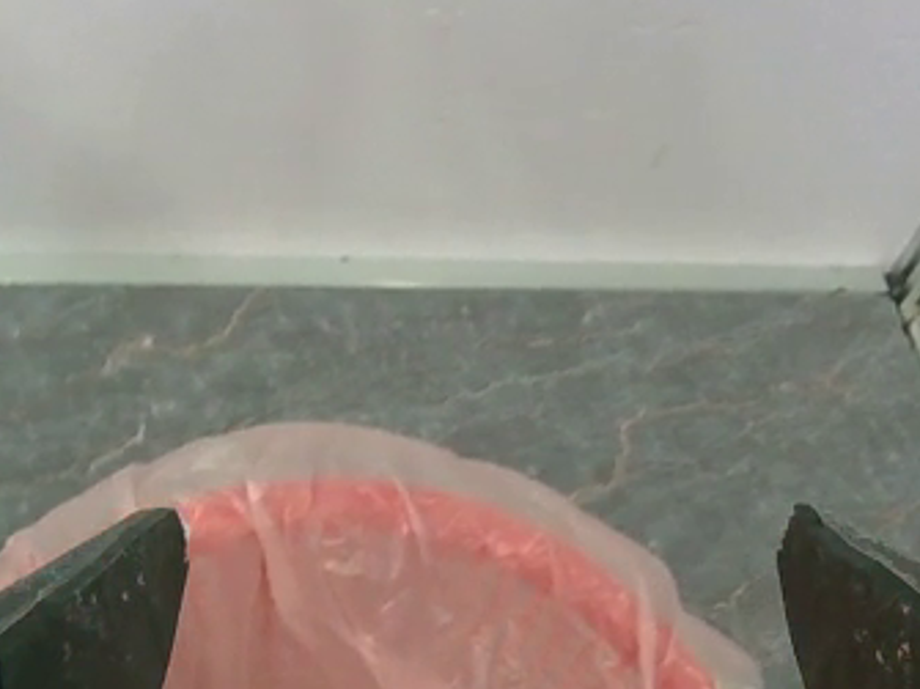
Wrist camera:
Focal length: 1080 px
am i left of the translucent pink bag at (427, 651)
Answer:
Nope.
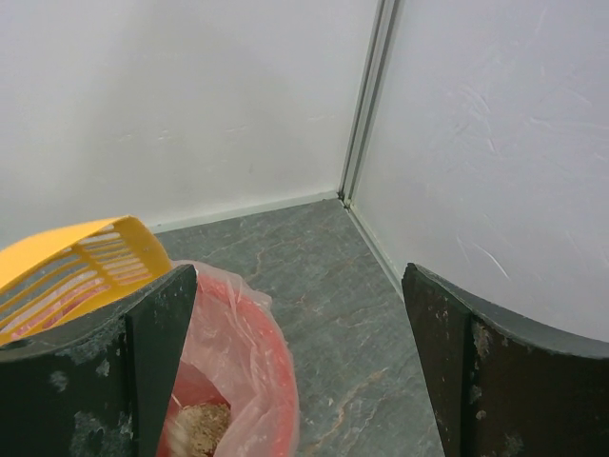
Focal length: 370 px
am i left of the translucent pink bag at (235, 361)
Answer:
Nope.
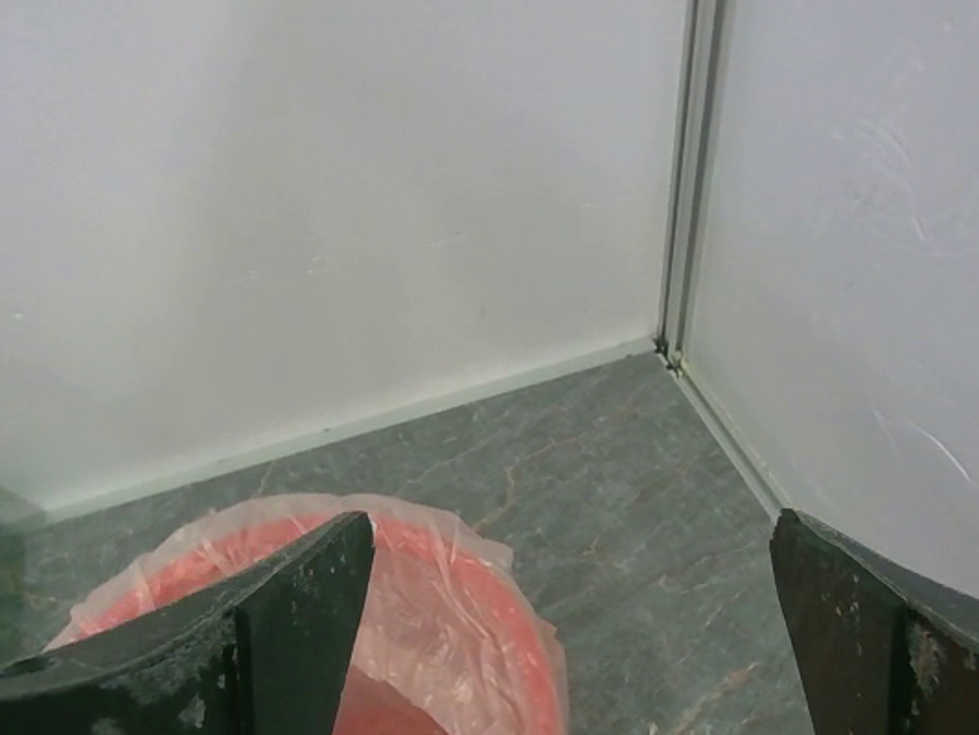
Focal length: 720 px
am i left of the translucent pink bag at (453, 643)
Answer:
Nope.
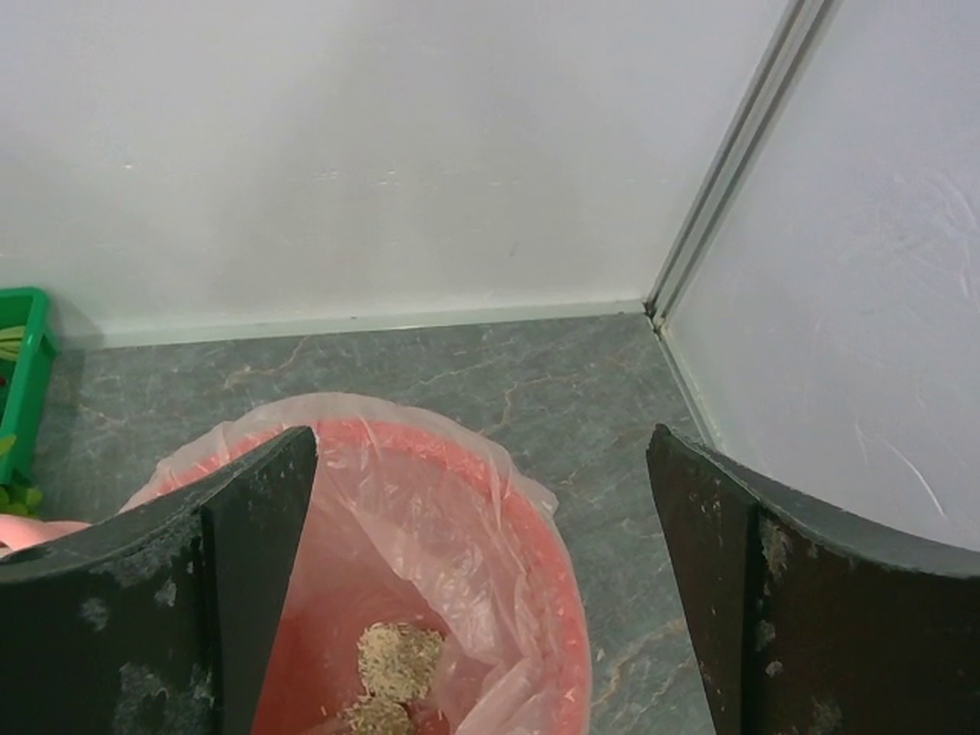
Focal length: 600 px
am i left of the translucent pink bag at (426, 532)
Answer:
Nope.
